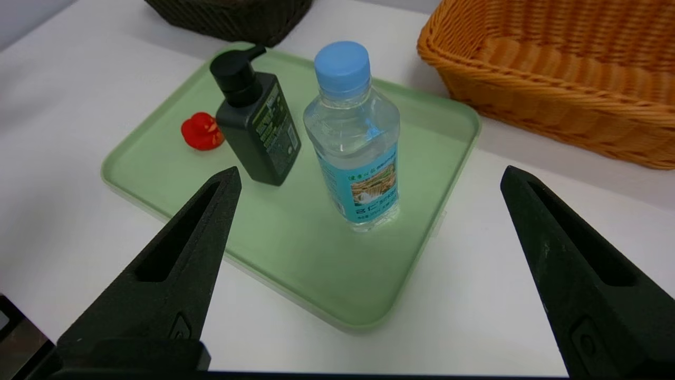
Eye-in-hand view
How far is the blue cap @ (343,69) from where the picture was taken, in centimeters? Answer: about 20.0 centimeters
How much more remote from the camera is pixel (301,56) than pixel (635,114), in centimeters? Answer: about 22.2 centimeters
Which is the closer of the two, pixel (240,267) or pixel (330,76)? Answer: pixel (330,76)
